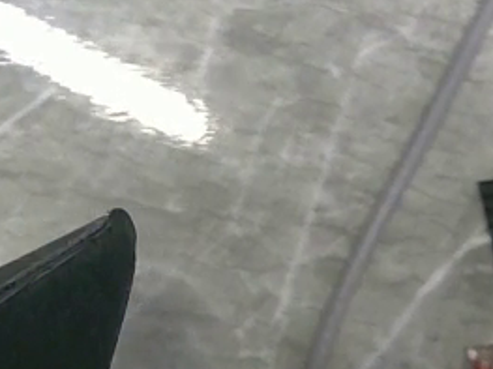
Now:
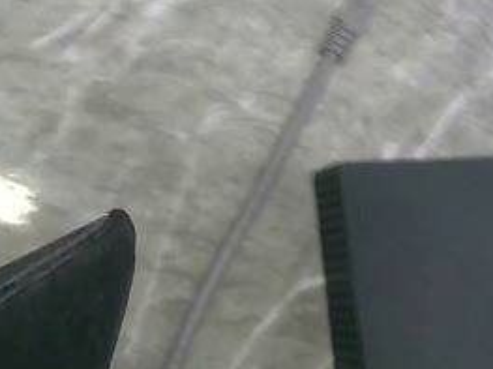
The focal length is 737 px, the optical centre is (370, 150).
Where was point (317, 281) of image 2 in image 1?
[487, 240]
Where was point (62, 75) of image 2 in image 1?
[201, 4]
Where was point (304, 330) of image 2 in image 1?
[475, 293]
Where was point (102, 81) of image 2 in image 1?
[244, 9]
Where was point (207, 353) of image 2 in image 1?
[365, 317]
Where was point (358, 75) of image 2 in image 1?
out of view
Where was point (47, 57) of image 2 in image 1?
out of view
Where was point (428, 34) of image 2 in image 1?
out of view
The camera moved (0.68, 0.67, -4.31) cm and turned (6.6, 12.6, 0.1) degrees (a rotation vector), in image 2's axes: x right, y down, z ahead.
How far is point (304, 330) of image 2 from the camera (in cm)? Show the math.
In image 1: (475, 293)
Lens distortion: small
Without the rotation = (475, 293) rotated by (-6.6, -12.6, -0.1) degrees = (313, 382)
Shift in y = 382 - 330 = 52 px
Pixels from centre = 382 - 150 = 232 px
Depth = (focal length * move down - pixels from centre * move ahead) / shift = (737 * 0.67 - 232 * (-4.31)) / 52 = (493.79 - (-999.92)) / 52 = 1493.71 / 52 = 28.7 cm
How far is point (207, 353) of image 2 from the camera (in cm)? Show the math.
In image 1: (365, 317)
Lens distortion: small
Without the rotation = (365, 317) rotated by (-6.6, -12.6, -0.1) degrees = (197, 415)
Shift in y = 415 - 353 = 62 px
Pixels from centre = 415 - 150 = 265 px
Depth = (focal length * move down - pixels from centre * move ahead) / shift = (737 * 0.67 - 265 * (-4.31)) / 62 = (493.79 - (-1142.15)) / 62 = 1635.94 / 62 = 26.4 cm
